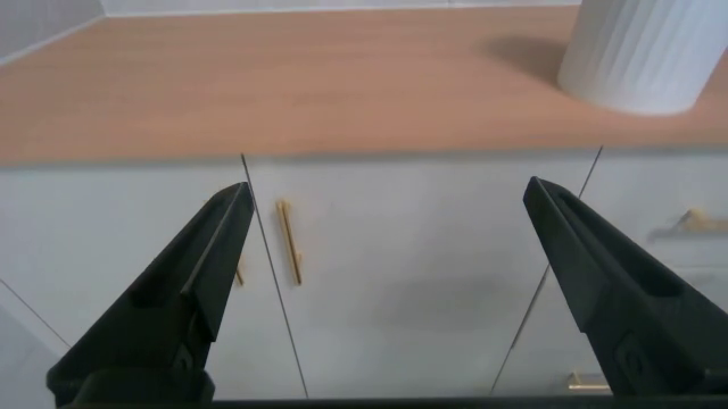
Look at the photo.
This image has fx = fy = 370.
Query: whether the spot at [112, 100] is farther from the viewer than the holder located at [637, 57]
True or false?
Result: true
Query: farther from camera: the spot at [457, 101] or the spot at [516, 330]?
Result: the spot at [516, 330]
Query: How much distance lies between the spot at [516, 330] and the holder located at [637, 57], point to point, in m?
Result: 0.454 m
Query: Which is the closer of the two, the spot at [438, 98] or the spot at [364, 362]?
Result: the spot at [438, 98]
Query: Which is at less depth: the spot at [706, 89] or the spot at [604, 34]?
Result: the spot at [604, 34]
